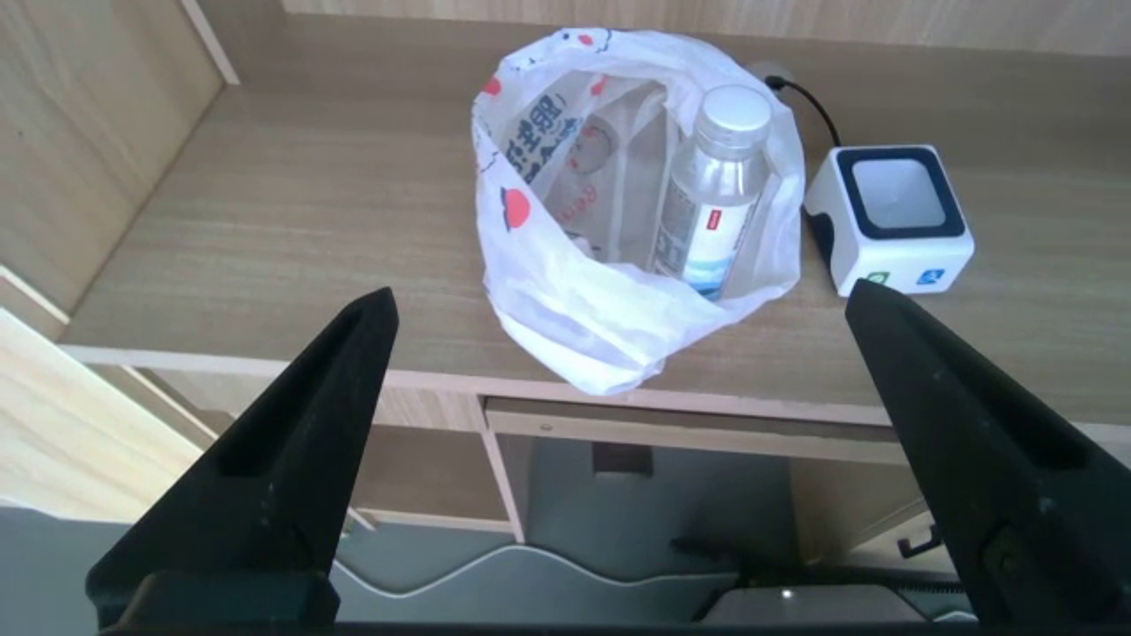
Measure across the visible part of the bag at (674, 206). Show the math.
Real size ≈ 25.8 cm
Edges: (478, 217), (801, 200)
Apparent size = √((801 − 478)² + (217 − 200)²) = 323 px
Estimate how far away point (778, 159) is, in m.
0.481
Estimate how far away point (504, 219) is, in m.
0.399
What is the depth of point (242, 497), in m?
0.077
